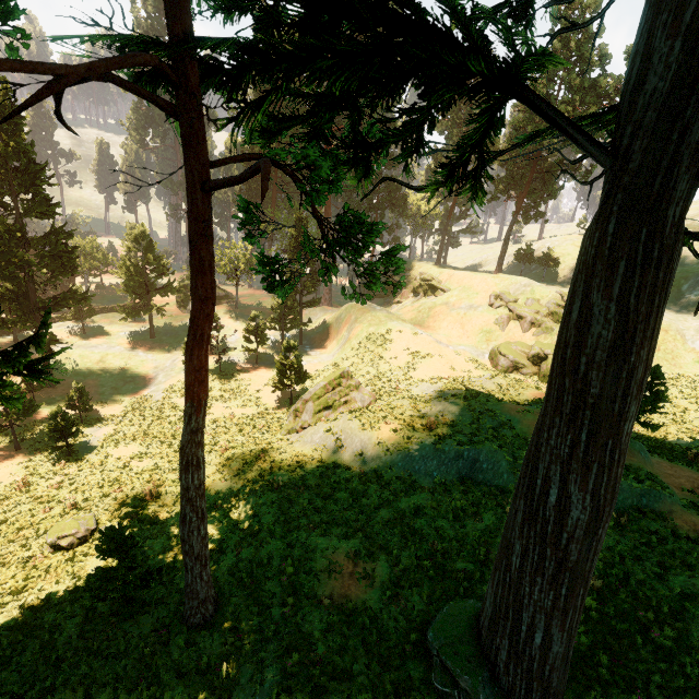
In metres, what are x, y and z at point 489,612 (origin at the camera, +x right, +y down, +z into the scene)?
(3.27, 6.12, 8.15)

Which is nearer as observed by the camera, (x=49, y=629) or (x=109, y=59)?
(x=109, y=59)

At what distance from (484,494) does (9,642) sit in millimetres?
16720

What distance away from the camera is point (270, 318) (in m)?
40.8

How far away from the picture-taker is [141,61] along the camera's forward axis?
204 inches

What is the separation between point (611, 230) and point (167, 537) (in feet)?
57.8

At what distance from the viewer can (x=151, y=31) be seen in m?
71.7

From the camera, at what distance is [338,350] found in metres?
43.1

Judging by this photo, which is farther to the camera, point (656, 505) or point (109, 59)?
point (656, 505)

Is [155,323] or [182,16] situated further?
[155,323]

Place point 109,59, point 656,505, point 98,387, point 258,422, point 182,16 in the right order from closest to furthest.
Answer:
point 109,59
point 182,16
point 656,505
point 258,422
point 98,387

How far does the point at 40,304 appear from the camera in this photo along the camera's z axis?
29.0 meters

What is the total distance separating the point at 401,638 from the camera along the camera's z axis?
9.60m

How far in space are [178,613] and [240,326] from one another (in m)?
40.4

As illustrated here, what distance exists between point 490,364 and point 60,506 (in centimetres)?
3593

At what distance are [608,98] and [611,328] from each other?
5209 cm

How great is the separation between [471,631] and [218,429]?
2158cm

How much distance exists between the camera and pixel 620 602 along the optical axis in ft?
32.7

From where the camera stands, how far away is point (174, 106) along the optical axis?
6.60m

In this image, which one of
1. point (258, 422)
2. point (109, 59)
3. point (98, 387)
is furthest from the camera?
point (98, 387)

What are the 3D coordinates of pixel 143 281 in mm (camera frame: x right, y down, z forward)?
(-24667, -8179, 41875)

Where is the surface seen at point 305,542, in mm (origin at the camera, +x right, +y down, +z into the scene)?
(-1632, 7114, 12898)

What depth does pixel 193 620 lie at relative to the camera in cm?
1087
